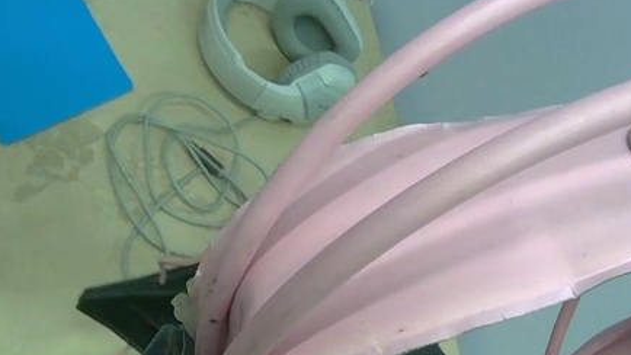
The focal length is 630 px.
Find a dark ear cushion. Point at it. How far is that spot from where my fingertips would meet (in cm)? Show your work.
Where the fingertips would meet: pixel (219, 338), depth ≈ 14.8 cm
Dark ear cushion: pixel (308, 22), depth ≈ 76.7 cm
Ahead = object depth − fingertip depth = 76.7 − 14.8 = 61.9 cm
Right of the fingertips ≈ 7.8 cm
Down from the fingertips ≈ -28.3 cm
Distance = √(ahead² + right² + down²) = √(61.9² + 7.8² + (-28.3)²) = 68.5 cm
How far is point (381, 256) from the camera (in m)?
0.10
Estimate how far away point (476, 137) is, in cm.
10.4
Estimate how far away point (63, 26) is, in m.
0.60
